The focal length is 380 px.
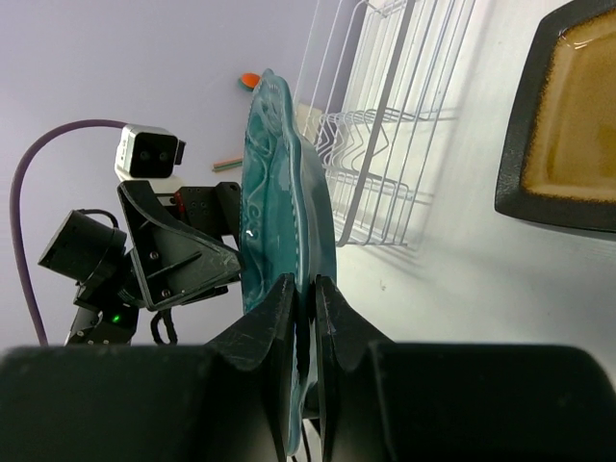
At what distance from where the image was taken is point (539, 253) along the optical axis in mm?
336

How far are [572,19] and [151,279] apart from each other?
41.2 cm

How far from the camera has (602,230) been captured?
0.902 ft

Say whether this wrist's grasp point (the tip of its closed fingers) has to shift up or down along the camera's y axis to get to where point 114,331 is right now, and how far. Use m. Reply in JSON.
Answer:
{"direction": "down", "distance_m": 0.077}

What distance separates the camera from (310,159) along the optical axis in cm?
15.3

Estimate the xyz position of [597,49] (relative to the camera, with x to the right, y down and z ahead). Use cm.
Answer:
(24.7, -15.2, 31.6)

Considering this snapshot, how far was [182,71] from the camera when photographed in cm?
67.5

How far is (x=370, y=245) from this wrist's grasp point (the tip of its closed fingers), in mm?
445

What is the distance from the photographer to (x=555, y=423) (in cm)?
2.9

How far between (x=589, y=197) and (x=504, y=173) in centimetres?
7.9

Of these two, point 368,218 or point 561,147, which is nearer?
point 561,147

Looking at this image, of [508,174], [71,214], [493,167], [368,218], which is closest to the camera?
[71,214]

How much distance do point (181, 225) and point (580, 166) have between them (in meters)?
0.322

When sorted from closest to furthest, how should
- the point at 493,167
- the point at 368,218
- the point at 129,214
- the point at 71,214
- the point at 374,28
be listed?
the point at 129,214
the point at 71,214
the point at 493,167
the point at 368,218
the point at 374,28

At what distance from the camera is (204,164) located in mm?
720

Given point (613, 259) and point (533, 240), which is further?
point (533, 240)

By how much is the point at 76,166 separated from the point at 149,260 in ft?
1.584

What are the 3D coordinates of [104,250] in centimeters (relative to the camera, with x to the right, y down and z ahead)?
(-17.6, 1.9, 33.1)

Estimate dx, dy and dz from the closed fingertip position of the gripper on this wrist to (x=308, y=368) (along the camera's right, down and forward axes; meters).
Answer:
(0.001, 0.029, -0.014)

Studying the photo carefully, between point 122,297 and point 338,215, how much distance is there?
0.418 metres

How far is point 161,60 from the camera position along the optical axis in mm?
659

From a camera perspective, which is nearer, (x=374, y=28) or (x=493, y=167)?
(x=493, y=167)

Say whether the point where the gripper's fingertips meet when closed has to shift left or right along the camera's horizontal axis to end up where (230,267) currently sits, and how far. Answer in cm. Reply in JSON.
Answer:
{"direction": "left", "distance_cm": 4.7}

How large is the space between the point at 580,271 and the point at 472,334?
0.122m

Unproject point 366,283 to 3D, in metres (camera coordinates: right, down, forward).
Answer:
(0.093, 0.082, 0.574)

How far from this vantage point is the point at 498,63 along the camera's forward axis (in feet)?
1.380

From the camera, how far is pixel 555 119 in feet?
1.096
